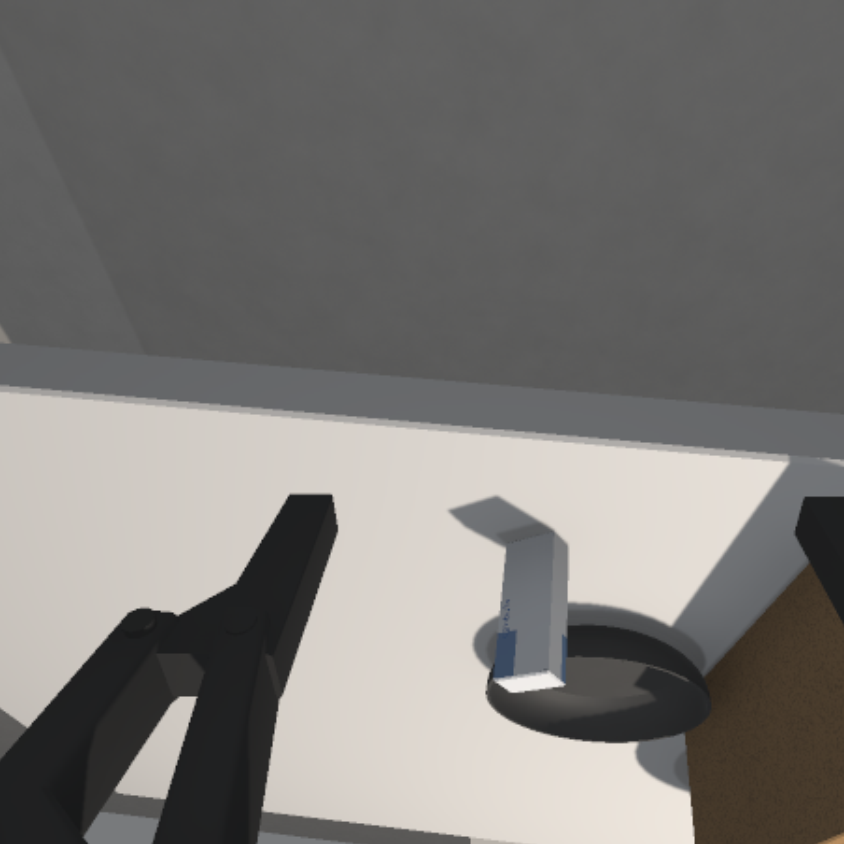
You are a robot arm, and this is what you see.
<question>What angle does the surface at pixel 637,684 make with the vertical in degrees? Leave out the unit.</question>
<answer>89</answer>
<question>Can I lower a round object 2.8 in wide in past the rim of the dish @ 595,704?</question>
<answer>Yes.</answer>
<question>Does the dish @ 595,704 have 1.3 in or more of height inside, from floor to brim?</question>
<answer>No.</answer>
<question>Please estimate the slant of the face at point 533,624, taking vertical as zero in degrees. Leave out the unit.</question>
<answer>0</answer>
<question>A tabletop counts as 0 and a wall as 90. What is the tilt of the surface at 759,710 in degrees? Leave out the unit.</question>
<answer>90</answer>
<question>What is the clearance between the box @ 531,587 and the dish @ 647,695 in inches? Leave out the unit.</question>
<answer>2.4</answer>
